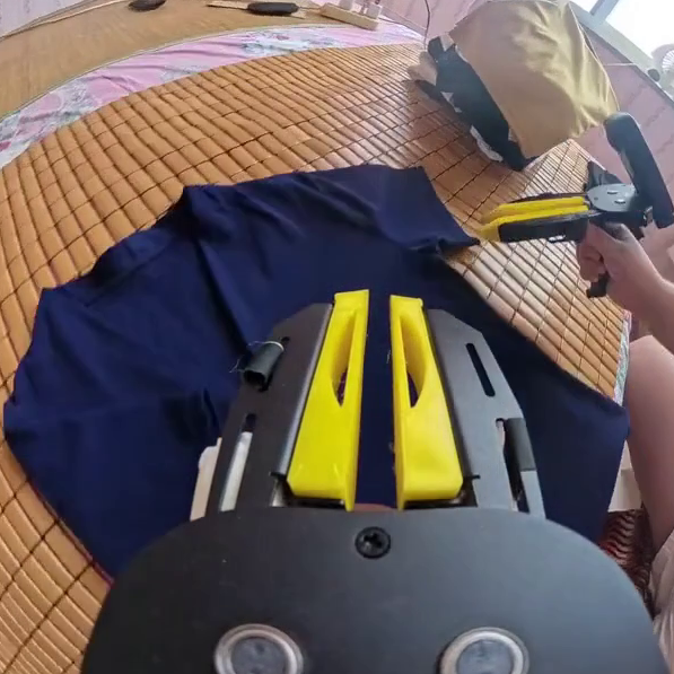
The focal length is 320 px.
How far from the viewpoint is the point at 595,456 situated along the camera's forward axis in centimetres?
29.2

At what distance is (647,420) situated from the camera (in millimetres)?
354

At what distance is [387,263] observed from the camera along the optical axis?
330mm

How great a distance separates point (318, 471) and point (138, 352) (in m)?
0.24

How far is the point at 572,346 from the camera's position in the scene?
1.201 feet

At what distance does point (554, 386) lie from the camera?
1.045 ft

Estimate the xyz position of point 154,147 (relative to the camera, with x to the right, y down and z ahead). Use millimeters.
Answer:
(-253, -237, 339)

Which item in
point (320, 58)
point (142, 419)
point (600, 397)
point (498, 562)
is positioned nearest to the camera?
point (498, 562)

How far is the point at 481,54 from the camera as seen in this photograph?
35.6 cm

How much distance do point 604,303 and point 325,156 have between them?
1.722 feet

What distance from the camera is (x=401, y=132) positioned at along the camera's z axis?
18.65 inches

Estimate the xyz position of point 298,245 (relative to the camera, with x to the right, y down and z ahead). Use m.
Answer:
(-0.041, -0.093, 0.318)

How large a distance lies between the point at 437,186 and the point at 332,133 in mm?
185

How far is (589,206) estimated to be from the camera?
0.769 ft

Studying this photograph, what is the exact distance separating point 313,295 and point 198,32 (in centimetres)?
77.3

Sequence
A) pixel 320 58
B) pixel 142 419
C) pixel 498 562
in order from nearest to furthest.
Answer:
pixel 498 562 < pixel 142 419 < pixel 320 58

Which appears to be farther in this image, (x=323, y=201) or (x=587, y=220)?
(x=323, y=201)

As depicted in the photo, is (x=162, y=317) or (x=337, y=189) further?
(x=337, y=189)

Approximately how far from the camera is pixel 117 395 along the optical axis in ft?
0.75

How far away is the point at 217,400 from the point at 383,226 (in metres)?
0.25

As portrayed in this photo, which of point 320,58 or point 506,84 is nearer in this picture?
point 506,84

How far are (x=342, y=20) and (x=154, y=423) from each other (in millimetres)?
1197

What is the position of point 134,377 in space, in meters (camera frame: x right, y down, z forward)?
(-0.168, 0.038, 0.239)
